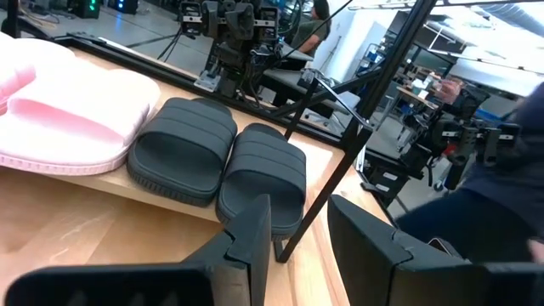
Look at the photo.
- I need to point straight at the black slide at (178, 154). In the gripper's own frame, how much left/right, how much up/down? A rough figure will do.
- You'd move 11 cm to the left and 4 cm down.
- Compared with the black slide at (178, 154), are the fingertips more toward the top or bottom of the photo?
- The fingertips are nearer the bottom of the photo than the black slide at (178, 154).
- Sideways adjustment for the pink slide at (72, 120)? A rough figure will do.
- Approximately 19 cm to the left.
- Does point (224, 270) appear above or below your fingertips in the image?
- In the image, point (224, 270) is below the fingertips.
